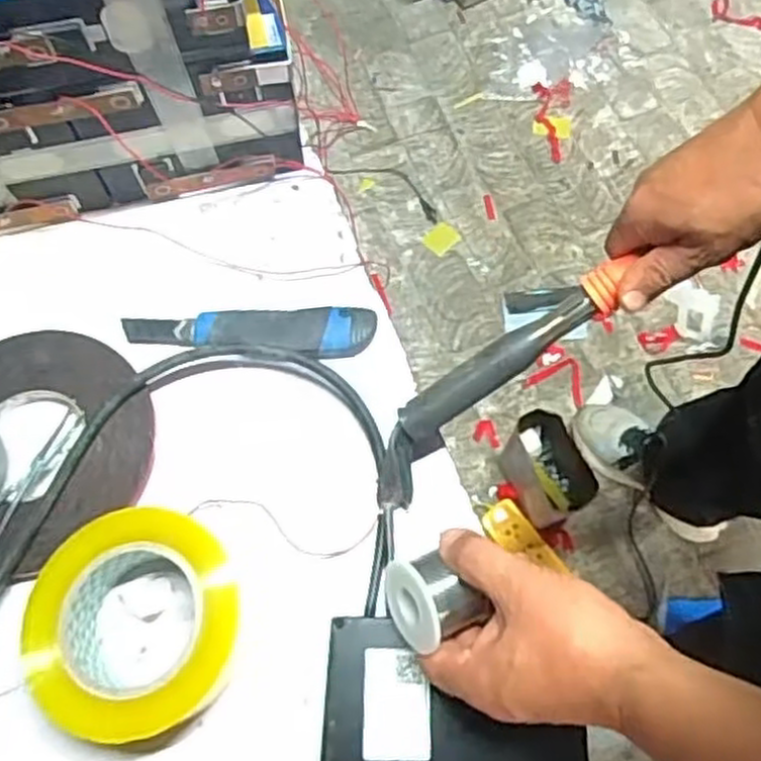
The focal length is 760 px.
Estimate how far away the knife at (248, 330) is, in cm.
59.6
